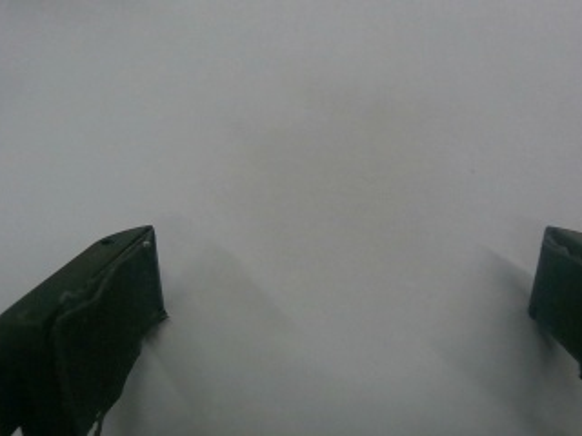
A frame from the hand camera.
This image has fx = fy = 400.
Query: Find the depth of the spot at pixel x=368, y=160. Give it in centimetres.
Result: 12.0 centimetres
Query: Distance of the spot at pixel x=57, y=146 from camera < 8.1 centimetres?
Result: no
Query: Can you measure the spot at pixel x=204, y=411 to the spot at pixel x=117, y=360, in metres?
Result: 0.030 metres
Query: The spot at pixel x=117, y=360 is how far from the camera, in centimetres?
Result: 7.1 centimetres
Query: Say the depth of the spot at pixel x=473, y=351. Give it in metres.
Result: 0.095 metres
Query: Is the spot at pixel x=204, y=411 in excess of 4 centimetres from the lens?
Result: yes
